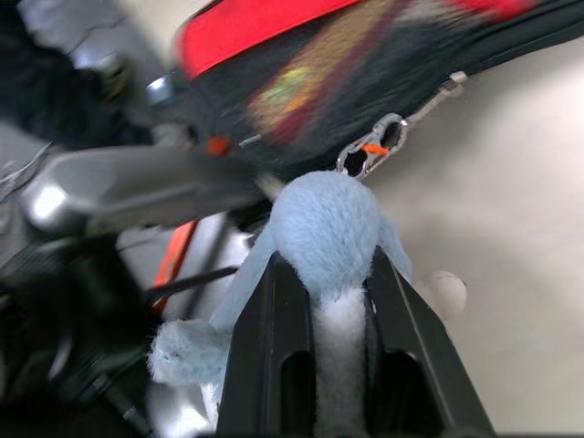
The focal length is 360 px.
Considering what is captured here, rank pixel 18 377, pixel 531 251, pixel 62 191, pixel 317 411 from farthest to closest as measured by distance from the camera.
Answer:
pixel 62 191, pixel 18 377, pixel 531 251, pixel 317 411

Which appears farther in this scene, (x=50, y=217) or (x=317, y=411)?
(x=50, y=217)

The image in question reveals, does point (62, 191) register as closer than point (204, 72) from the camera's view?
No

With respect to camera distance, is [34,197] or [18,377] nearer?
[18,377]

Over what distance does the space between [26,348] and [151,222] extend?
195 mm

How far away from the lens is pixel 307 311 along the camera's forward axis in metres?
0.067

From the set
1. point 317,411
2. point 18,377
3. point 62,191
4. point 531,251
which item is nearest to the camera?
point 317,411

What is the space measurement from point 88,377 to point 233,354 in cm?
28.0

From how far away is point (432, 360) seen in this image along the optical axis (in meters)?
0.060

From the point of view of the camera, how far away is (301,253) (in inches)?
3.00

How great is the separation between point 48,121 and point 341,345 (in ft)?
3.578

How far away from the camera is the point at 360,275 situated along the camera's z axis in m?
0.074

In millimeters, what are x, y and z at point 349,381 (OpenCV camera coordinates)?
(12, 31, 68)

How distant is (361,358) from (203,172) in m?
0.442

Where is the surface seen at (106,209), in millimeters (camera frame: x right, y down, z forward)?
(-181, -11, 360)

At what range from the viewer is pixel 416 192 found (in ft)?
0.528

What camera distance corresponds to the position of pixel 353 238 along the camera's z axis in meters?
0.076

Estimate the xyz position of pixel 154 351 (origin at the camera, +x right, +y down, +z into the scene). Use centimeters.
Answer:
(-2.7, 2.7, 7.4)

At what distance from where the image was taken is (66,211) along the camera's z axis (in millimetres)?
340

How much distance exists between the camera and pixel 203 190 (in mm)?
474

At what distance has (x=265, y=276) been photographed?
3.00 inches

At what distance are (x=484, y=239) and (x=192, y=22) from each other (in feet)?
0.568

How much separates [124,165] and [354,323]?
1.240 ft
